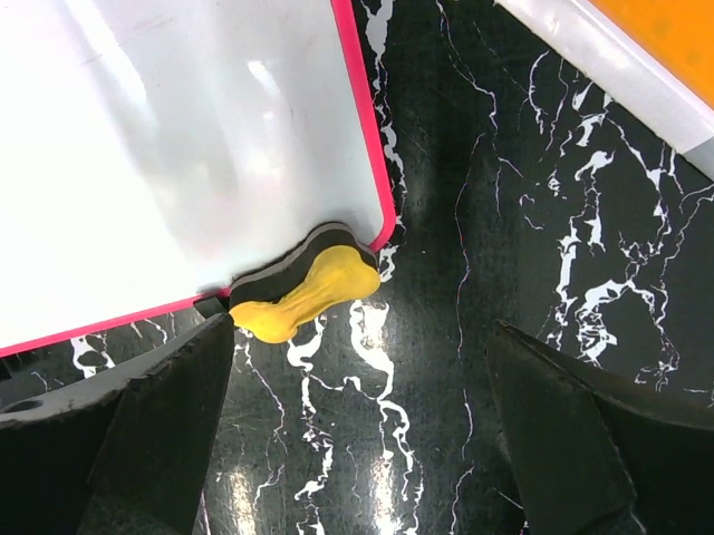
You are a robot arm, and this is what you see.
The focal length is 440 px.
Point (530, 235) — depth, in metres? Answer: 0.25 metres.
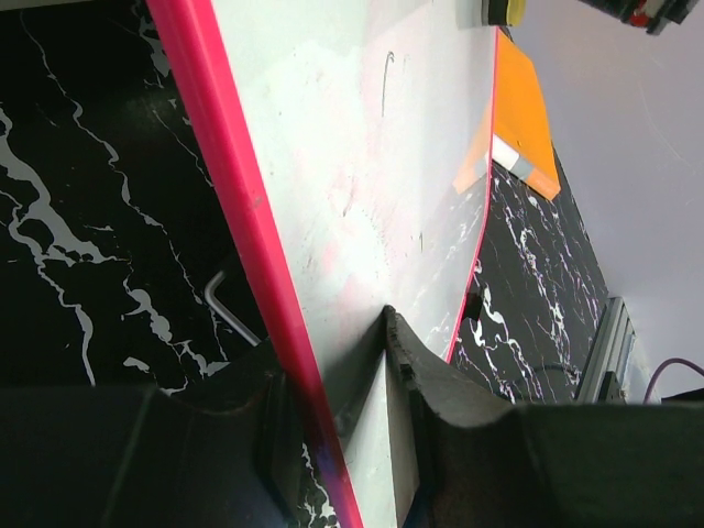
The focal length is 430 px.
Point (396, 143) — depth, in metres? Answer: 0.13 metres.
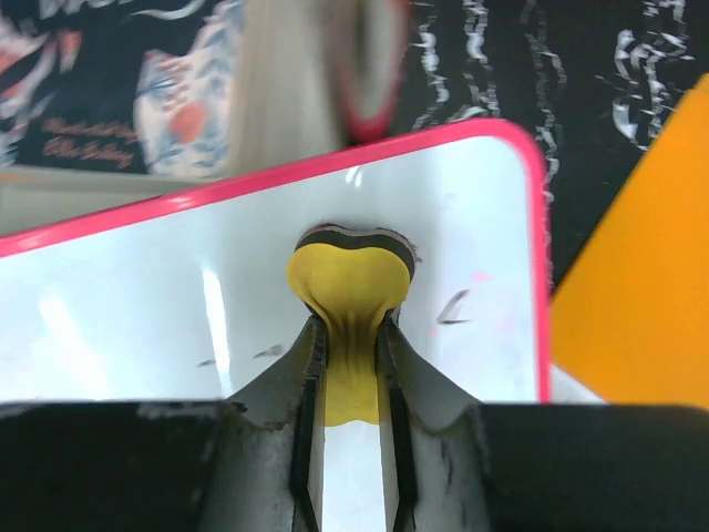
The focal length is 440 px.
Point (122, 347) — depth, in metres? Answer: 0.14 metres.
